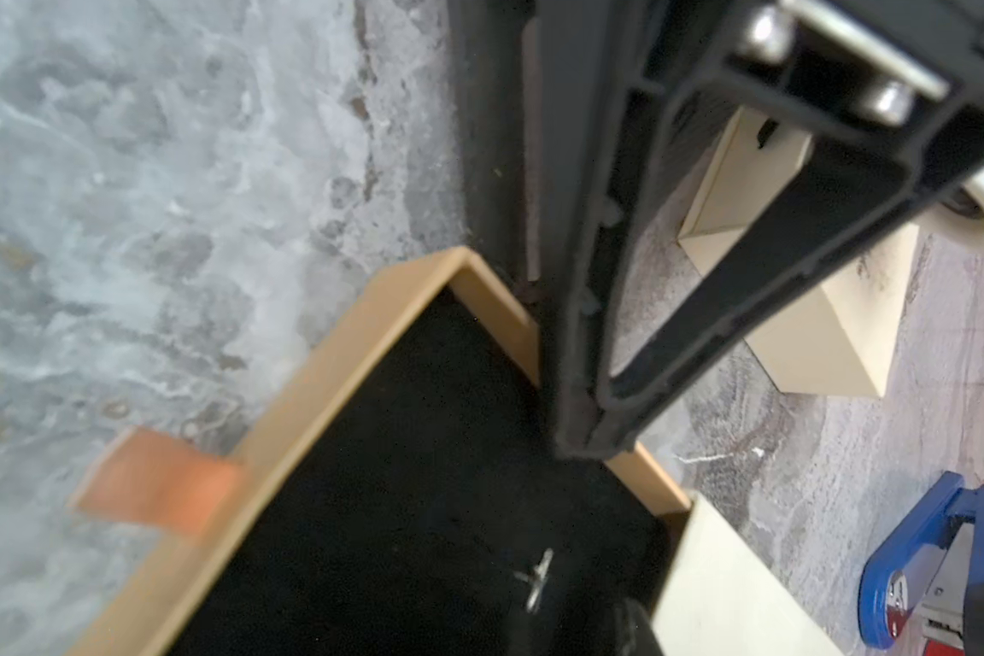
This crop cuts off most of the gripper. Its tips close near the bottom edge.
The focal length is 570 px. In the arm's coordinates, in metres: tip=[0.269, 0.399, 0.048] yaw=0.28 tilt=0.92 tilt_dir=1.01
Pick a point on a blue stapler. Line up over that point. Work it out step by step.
Blue stapler: pixel (954, 569)
Going straight down, the gripper lands at: (469, 588)
Error right in the picture ≈ 0.251 m
Error up in the picture ≈ -0.041 m (measured parallel to the ground, though from here the point appears above the landing spot)
Picture right, in the arm's axes = (cos(yaw), sin(yaw)) = (cos(0.28), sin(0.28)) = (0.961, 0.276)
Picture up, in the arm's axes = (-sin(yaw), cos(yaw)) = (-0.276, 0.961)
Move = error right · picture right + error up · picture up = 0.251 · (0.961, 0.276) + (-0.041) · (-0.276, 0.961) = (0.253, 0.030) m
New position = tip + move = (0.269, 0.399) + (0.253, 0.030) = (0.522, 0.429) m
Distance to move = √(0.253² + 0.030²) = 0.255 m
Lined up before moving (within 0.02 m)? 0.255 ≥ 0.02, so no
